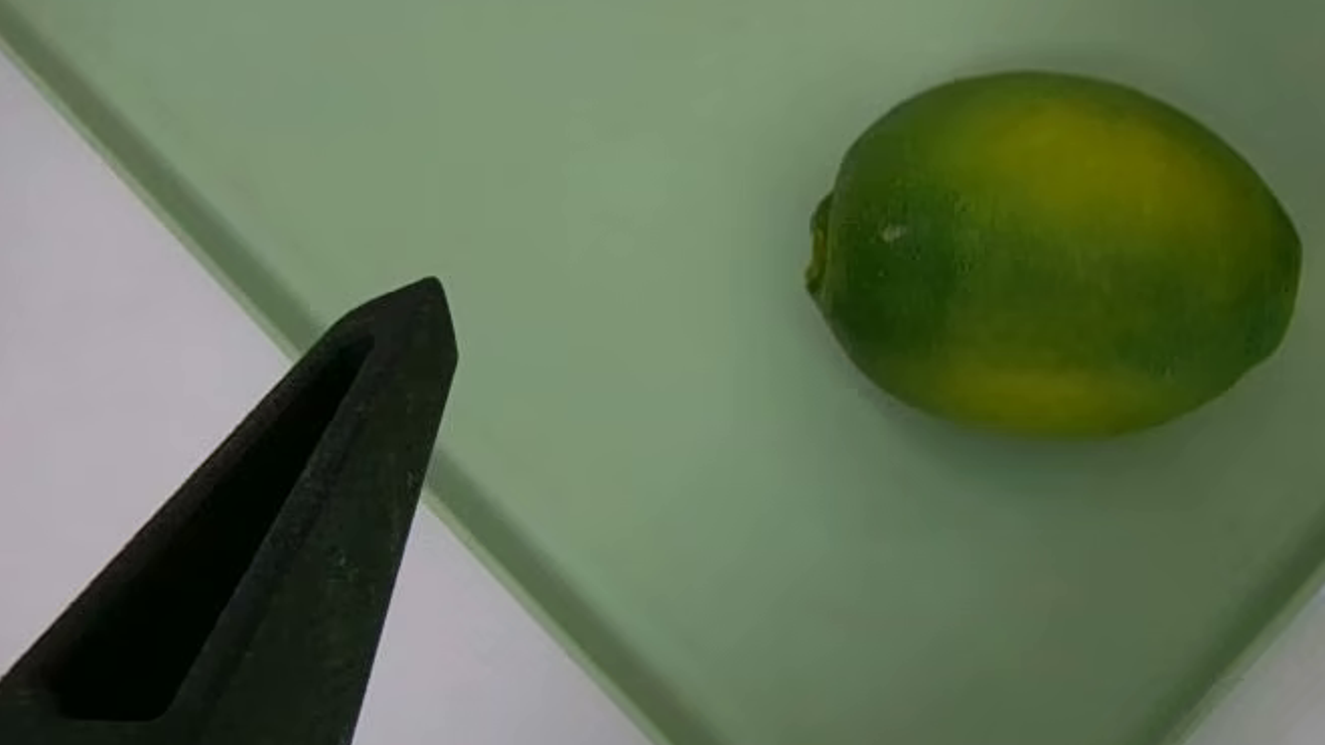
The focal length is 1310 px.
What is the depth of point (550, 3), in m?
0.309
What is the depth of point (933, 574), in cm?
26.7
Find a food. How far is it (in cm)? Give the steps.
Location: (1054, 244)
Edge pixels: (1021, 434), (1086, 79)
Apparent size = √((1086 − 1021)² + (434 − 79)²) = 361 px
True size ≈ 6.2 cm
Depth = focal length × true size ÷ apparent size = 1310 × 6.2 ÷ 361 = 22.5 cm
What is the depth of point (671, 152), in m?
0.296
